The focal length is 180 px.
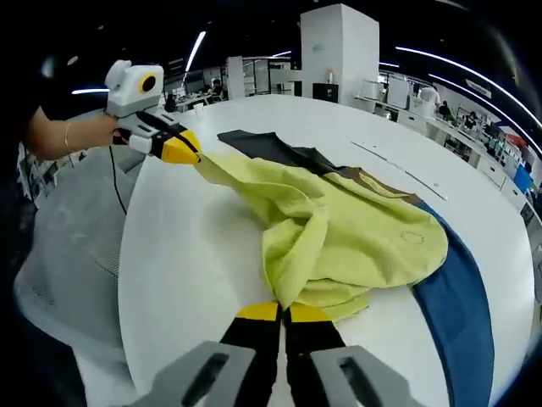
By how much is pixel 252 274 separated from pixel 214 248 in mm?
59

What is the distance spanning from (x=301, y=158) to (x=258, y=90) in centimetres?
648.9

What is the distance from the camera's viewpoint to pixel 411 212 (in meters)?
0.21

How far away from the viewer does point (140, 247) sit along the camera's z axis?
7.75 inches

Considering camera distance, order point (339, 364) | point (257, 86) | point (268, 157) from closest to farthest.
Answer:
point (339, 364) < point (268, 157) < point (257, 86)

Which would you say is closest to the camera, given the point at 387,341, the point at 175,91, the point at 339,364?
the point at 339,364

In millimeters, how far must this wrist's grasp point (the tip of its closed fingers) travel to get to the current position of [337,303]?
44

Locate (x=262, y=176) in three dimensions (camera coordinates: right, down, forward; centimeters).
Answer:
(-2.0, -5.1, 21.5)

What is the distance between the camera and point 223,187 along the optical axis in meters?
0.29

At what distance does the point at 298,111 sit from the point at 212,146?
1.695 feet

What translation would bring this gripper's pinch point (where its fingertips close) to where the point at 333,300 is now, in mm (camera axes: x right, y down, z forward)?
(35, 16, 11)

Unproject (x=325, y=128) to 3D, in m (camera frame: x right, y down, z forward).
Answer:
(0.153, -0.297, 0.528)

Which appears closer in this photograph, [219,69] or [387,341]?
[387,341]

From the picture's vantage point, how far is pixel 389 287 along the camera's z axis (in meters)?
0.14

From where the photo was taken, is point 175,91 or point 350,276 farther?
point 175,91

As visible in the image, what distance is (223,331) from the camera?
0.13 meters

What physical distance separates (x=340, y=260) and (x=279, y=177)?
0.393ft

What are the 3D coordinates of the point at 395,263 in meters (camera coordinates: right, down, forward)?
(0.116, 0.045, 0.148)

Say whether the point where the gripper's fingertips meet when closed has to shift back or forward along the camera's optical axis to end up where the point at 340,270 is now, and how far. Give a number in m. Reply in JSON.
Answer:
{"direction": "forward", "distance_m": 0.028}

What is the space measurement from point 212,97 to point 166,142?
5628 mm

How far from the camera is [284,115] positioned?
0.67 metres

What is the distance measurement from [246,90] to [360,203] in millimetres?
6537

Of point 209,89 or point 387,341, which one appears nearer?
point 387,341

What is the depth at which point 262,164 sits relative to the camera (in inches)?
8.51

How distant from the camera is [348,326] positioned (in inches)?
5.07

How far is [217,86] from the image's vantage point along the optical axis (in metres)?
4.13

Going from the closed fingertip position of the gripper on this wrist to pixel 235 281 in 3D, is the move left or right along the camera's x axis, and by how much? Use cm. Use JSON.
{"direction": "left", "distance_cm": 5.5}
